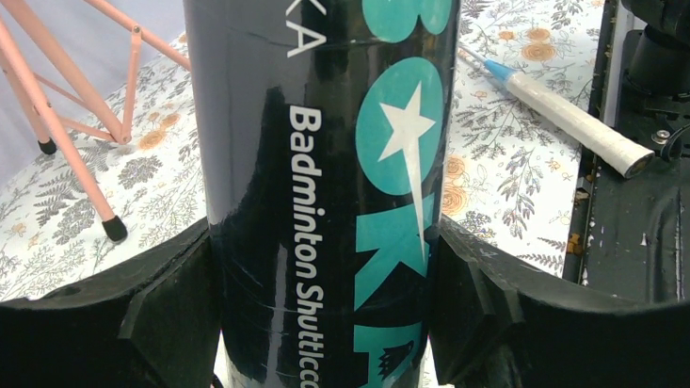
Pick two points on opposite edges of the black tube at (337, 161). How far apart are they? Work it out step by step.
Real size ≈ 5.6 cm
Opposite edges: (202, 161), (442, 161)
Apparent size = 442 - 202 = 240 px
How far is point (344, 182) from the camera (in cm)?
8.2
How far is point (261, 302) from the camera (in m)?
0.095
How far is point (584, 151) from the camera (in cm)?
39.7
